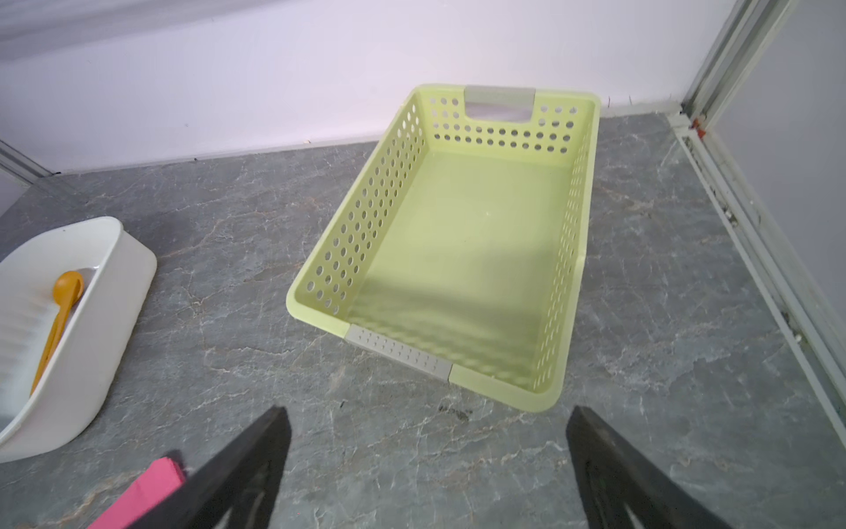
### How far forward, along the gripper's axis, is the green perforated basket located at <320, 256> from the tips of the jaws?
17.0 cm

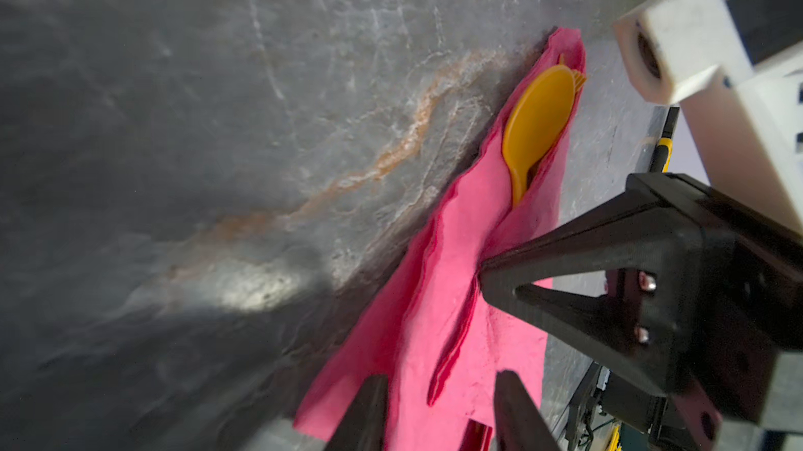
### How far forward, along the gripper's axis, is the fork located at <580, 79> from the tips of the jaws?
10.4 cm

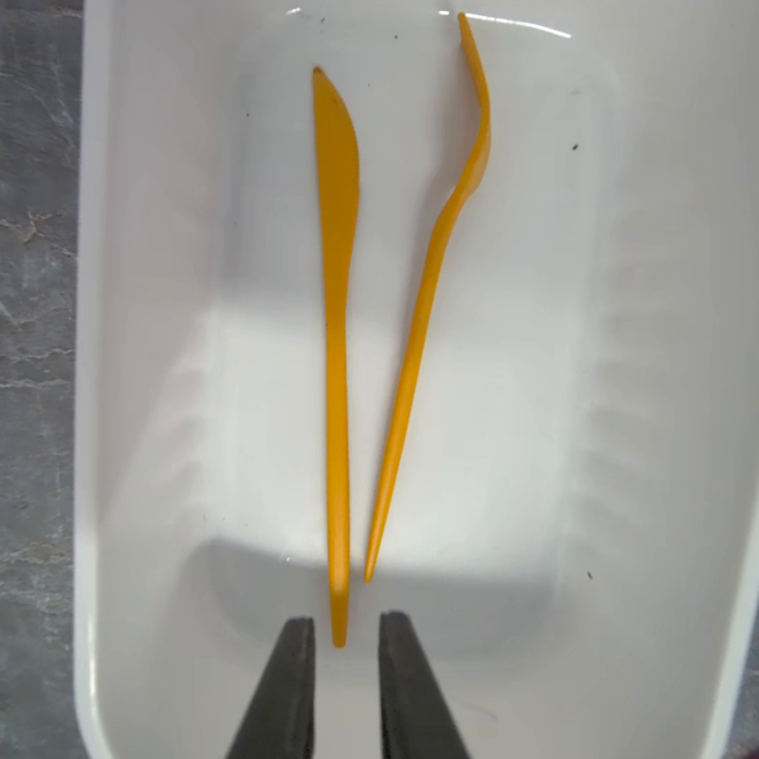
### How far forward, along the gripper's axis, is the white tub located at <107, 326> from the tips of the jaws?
3.9 cm

